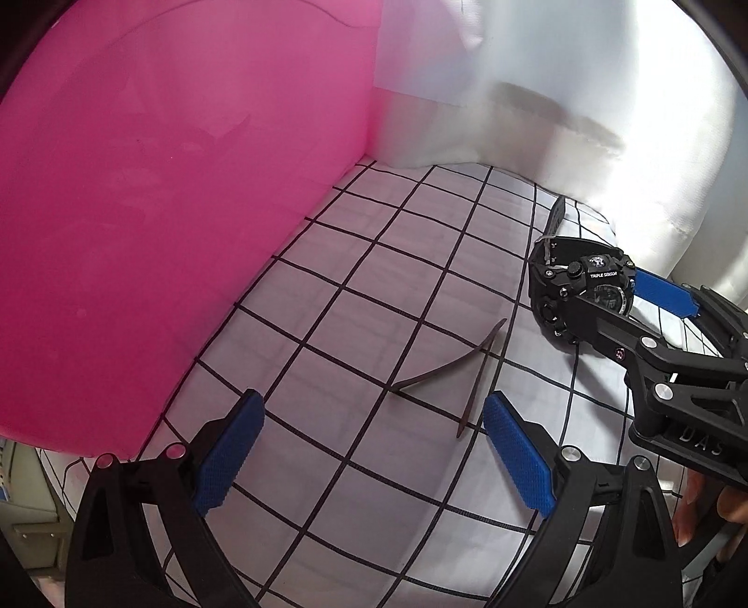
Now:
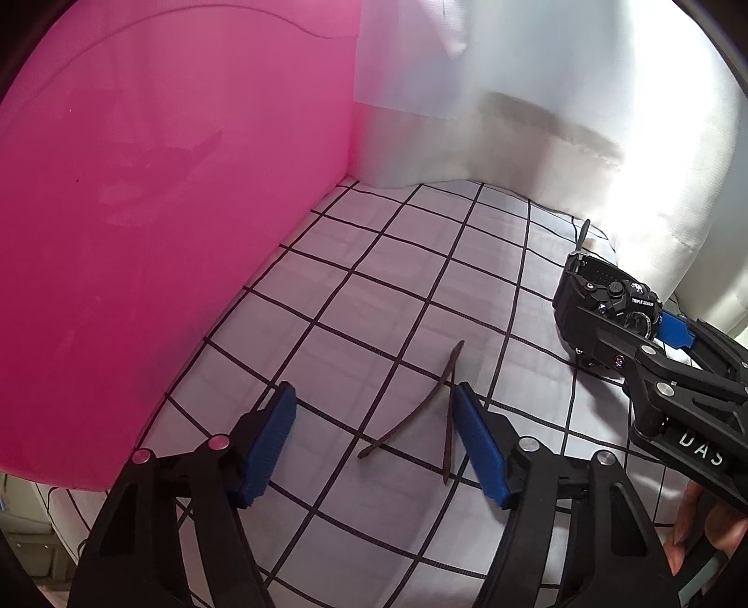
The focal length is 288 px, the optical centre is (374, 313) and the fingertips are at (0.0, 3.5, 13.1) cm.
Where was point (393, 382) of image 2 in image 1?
[417, 340]
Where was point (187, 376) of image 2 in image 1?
[217, 339]
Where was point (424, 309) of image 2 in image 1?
[443, 277]
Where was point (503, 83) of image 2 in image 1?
[514, 75]
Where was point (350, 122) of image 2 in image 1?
[370, 106]
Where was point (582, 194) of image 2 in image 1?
[585, 180]
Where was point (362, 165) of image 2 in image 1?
[380, 146]
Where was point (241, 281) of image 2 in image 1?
[269, 251]
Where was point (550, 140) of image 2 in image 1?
[556, 129]
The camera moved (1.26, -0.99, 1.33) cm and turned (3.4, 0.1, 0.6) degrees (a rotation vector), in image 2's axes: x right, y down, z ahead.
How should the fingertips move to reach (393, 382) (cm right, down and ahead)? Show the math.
Same point in image 1: (417, 340)
Lens distortion: small
With the camera's turn undone = (417, 340) rotated by (-3.4, -0.1, -0.6) degrees = (417, 357)
Disparity in y = 357 - 382 = -25 px
Pixels from centre = 357 - 313 = 44 px
Depth = (focal length * move down - pixels from centre * move ahead) / disparity = (288 * (-0.99) - 44 * 1.33) / (-25) = (-285.12 - 58.52) / (-25) = -343.64 / (-25) = 13.7 cm
Right of the camera = (x - centre x) * depth / focal length = (393 - 374) * 13.7 / 288 = 0.9 cm
Down from the camera = (y - centre y) * depth / focal length = (382 - 313) * 13.7 / 288 = 3.3 cm
From the fingertips = (right, down, depth) - fingertips = (0.9, 3.3, 13.7) - (0.0, 3.5, 13.1) = (0.9, -0.2, 0.6) cm
Would the fingertips close on that exact spot? maybe
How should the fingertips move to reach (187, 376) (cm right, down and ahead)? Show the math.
Same point in image 1: (217, 339)
Lens distortion: too large to triangulate
Depth by eye: about 12.6 cm
Right of the camera: about -9.9 cm
Down from the camera: about 3.3 cm
From the fingertips = (right, down, depth) - fingertips = (-9.9, 3.3, 12.6) - (0.0, 3.5, 13.1) = (-9.9, -0.2, -0.5) cm
Would the fingertips close on that exact spot? no
